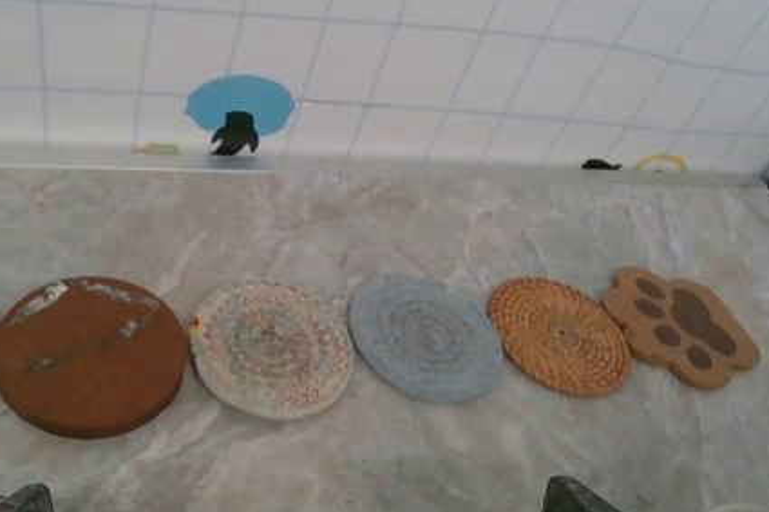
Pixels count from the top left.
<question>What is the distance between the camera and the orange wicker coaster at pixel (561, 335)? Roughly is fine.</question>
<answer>Approximately 0.51 m.</answer>
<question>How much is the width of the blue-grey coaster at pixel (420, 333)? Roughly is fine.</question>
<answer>0.11 m</answer>
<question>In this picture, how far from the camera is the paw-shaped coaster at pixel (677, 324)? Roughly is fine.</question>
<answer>About 0.55 m from the camera.</answer>
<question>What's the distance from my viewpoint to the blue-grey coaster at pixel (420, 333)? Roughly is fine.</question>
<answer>It's 0.48 m away.</answer>
